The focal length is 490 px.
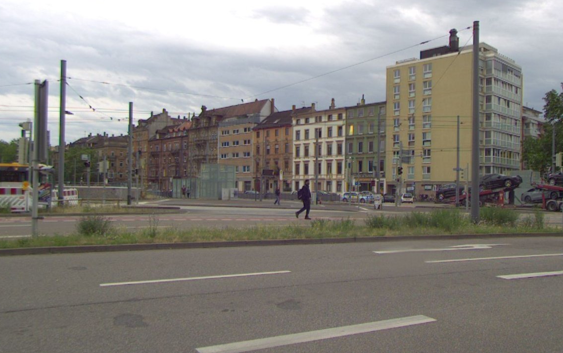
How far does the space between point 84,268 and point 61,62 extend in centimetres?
1939

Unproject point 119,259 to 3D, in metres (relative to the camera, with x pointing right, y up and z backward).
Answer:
(-2.80, -1.37, -8.40)

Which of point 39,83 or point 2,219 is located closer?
point 39,83

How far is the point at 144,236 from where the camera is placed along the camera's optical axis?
410 inches

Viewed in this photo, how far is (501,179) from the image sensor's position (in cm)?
4901

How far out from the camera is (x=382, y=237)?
41.7 feet

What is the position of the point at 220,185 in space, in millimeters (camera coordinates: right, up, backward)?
(-7220, -1006, -57881)

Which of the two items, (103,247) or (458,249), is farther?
(458,249)

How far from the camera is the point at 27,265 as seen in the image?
7507mm

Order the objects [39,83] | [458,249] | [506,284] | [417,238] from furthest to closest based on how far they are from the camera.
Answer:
[417,238]
[458,249]
[39,83]
[506,284]

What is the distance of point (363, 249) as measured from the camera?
1049 centimetres

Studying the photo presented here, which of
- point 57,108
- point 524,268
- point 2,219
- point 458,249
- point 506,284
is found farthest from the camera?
point 57,108

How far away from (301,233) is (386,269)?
13.1ft

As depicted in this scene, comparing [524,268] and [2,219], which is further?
[2,219]

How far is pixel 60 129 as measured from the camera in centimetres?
2389

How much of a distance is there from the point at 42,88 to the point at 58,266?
409 cm

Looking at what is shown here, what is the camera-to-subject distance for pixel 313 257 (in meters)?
9.15

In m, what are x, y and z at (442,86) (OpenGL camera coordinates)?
(25.79, 13.90, -78.56)

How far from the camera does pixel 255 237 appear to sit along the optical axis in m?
11.1

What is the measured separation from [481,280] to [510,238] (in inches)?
269

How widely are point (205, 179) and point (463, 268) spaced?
5346cm

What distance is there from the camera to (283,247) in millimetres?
10471

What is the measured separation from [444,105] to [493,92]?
8.20m
